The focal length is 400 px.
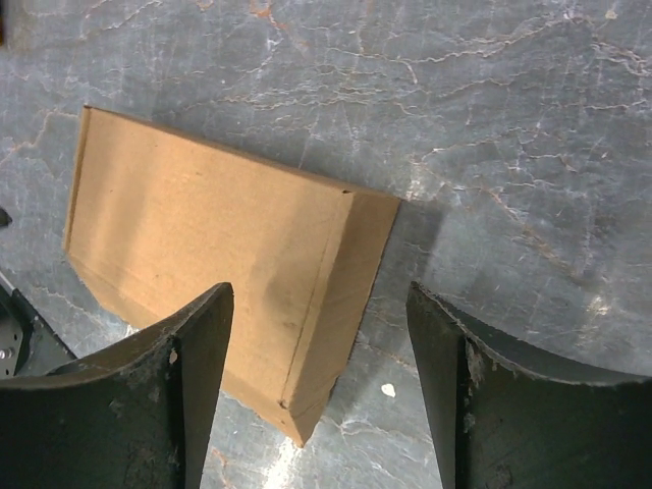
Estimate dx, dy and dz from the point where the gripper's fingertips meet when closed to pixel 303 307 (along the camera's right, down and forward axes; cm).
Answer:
(-0.6, 0.6, 0.6)

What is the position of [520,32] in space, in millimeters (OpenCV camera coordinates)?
(80, -87, 160)

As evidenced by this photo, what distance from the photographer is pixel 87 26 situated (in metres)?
0.309

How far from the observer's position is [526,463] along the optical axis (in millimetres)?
67

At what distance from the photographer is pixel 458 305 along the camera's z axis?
0.577 ft

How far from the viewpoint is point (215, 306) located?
12.5cm

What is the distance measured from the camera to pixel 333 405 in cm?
20.9

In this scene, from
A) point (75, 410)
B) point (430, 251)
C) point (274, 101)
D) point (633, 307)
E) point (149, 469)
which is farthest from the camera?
point (274, 101)

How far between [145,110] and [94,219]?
0.096 m

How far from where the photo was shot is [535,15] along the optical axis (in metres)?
0.158

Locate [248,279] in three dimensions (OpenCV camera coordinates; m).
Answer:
(-0.032, 0.015, 0.169)

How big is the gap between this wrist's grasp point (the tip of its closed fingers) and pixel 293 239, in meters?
0.024

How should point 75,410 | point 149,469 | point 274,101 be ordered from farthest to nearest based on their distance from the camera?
1. point 274,101
2. point 149,469
3. point 75,410

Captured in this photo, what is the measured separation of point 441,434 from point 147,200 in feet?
0.557

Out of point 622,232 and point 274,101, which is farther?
point 274,101

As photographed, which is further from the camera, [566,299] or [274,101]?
[274,101]

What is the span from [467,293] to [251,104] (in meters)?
0.157

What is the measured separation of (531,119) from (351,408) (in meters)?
0.158

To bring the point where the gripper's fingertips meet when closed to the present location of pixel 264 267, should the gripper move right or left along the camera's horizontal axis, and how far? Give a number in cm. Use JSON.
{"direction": "left", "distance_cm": 2.2}

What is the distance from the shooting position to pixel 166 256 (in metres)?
0.194

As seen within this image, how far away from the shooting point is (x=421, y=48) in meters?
0.181

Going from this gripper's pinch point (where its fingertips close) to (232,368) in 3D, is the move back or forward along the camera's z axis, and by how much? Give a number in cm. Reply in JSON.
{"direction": "forward", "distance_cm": 2.6}

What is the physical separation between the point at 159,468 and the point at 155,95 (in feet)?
0.835

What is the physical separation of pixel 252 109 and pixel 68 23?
216mm

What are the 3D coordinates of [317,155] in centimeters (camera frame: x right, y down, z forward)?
(-0.4, -4.7, 20.9)

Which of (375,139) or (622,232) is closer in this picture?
(622,232)

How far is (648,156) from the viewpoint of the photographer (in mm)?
141
